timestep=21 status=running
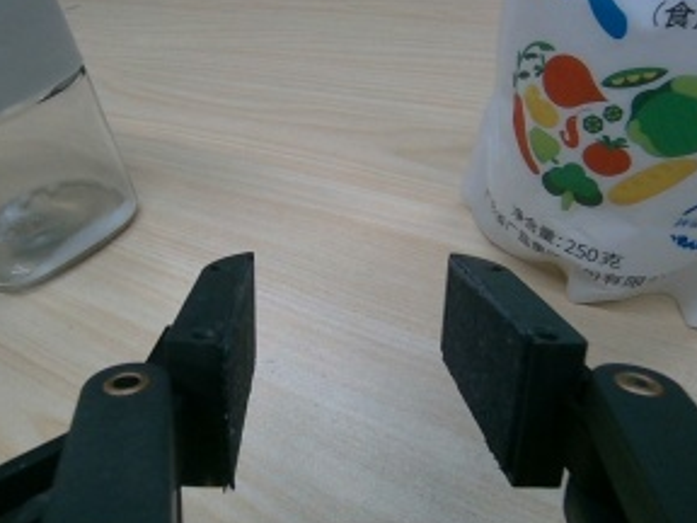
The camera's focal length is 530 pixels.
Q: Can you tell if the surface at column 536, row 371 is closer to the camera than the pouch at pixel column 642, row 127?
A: yes
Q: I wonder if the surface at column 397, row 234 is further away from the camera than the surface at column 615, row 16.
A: yes
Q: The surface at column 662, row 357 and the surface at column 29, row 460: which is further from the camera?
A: surface at column 662, row 357
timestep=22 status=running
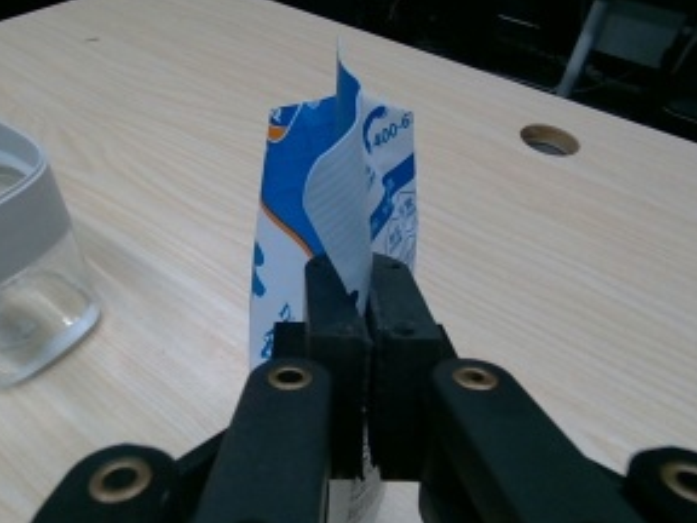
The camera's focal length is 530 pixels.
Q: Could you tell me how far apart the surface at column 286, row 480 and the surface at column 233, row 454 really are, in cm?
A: 0.7
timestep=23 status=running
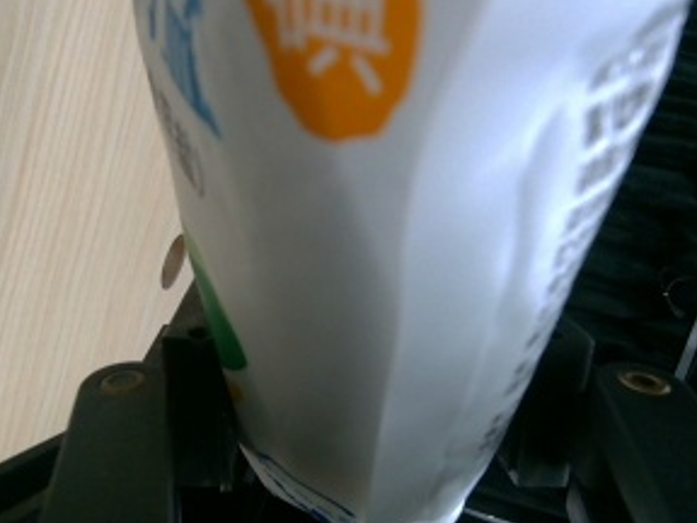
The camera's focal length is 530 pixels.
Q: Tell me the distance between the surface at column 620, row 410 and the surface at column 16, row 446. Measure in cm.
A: 30.3
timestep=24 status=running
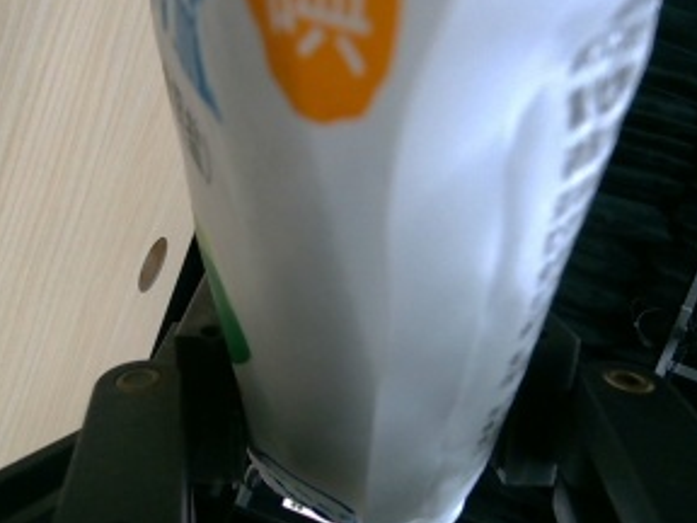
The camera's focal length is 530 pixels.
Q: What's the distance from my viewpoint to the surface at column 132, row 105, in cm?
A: 29.6
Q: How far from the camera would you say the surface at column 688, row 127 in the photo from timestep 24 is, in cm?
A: 164.8
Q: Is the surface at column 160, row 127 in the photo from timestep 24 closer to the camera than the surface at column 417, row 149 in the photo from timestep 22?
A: yes
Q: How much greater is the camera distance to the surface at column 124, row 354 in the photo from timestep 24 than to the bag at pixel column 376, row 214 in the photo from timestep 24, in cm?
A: 39.0
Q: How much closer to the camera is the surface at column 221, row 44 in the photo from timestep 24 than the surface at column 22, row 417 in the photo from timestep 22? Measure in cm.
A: 19.2
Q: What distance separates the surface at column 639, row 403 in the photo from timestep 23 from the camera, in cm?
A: 7.1
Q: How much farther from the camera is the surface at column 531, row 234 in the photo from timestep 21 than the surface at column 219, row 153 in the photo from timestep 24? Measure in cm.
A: 11.7
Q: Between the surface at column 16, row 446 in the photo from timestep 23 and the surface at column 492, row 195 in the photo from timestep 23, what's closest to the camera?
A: surface at column 492, row 195 in the photo from timestep 23
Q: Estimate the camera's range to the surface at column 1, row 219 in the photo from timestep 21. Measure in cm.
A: 17.2
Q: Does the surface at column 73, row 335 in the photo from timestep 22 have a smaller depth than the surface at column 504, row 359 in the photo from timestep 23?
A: no
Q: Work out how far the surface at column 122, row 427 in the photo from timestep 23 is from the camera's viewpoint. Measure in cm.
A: 6.2
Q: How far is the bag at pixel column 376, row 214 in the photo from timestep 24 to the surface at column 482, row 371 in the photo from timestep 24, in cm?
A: 2.7
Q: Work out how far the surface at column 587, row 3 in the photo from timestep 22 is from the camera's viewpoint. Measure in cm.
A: 162.7
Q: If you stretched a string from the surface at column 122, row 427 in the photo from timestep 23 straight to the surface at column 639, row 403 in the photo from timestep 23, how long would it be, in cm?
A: 6.6
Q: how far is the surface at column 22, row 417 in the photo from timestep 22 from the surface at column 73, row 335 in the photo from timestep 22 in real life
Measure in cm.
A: 4.7
